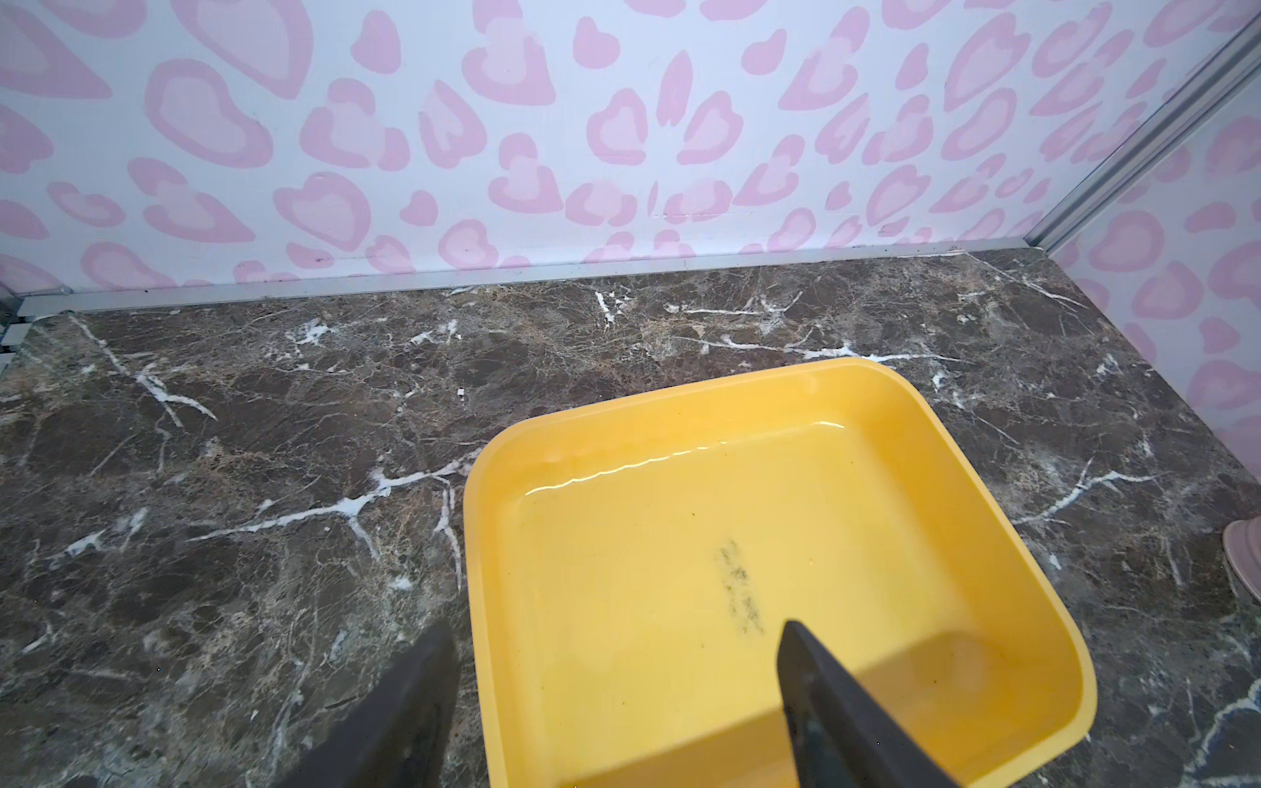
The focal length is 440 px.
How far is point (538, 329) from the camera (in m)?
0.426
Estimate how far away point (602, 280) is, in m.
0.468
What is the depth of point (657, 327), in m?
0.445
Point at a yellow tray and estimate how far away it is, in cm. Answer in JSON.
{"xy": [685, 515], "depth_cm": 34.4}
